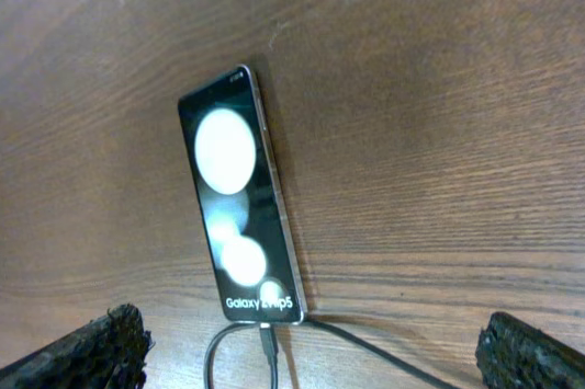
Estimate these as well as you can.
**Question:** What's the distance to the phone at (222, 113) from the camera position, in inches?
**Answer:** 9 in

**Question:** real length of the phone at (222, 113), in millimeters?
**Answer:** 164 mm

